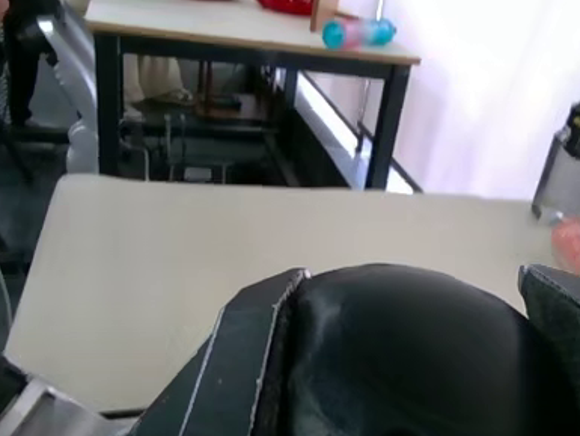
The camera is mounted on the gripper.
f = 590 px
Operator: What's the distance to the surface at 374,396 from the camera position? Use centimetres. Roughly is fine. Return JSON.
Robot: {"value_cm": 6}
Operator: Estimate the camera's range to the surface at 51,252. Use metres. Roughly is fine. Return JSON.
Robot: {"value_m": 0.64}
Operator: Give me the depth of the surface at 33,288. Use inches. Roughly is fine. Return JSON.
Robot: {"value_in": 23}
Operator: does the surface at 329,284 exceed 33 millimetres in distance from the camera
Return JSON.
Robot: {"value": true}
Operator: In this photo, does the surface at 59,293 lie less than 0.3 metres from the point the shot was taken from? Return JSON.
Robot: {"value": false}
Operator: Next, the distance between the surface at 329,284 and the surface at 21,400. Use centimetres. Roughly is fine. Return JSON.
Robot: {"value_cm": 29}
